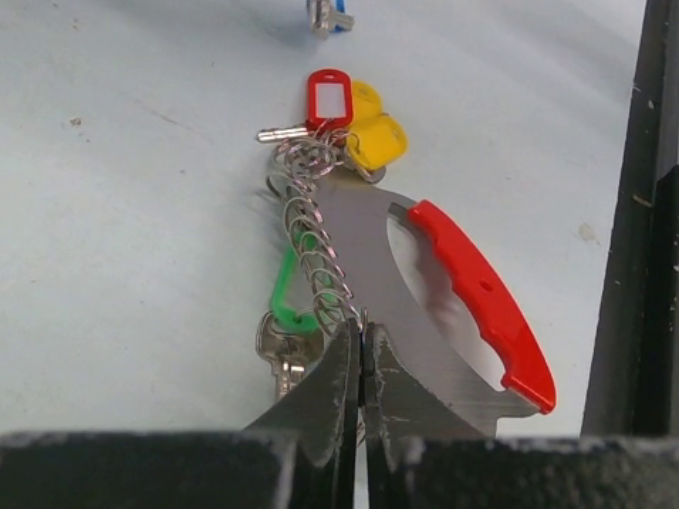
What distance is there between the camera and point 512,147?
1.051 feet

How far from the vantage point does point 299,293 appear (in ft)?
0.729

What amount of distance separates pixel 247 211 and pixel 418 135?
0.365 feet

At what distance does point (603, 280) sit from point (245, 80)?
212mm

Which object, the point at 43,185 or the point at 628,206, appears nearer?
the point at 43,185

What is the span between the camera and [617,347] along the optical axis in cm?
27.3

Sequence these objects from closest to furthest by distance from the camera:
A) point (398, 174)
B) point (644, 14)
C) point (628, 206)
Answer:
point (398, 174)
point (628, 206)
point (644, 14)

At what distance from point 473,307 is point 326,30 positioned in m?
0.173

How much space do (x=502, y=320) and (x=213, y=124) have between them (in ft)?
0.504

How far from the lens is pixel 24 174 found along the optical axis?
0.214 metres

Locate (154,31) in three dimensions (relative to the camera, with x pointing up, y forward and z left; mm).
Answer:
(108, 275, 90)

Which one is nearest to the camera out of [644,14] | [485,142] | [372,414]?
[372,414]

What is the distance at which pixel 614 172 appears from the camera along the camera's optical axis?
0.342 meters

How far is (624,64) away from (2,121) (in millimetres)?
418

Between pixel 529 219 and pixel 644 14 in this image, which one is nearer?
pixel 529 219

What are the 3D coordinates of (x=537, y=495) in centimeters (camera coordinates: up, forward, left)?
(-1.4, 3.1, -1.1)

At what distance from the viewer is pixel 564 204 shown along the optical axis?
309mm

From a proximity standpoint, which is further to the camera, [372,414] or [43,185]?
[43,185]

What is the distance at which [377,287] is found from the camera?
0.719 ft

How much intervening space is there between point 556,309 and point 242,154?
0.545 ft

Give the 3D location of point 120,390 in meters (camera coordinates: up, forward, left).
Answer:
(-0.044, 0.183, 0.071)

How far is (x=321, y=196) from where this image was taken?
0.804 feet

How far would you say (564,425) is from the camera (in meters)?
0.231
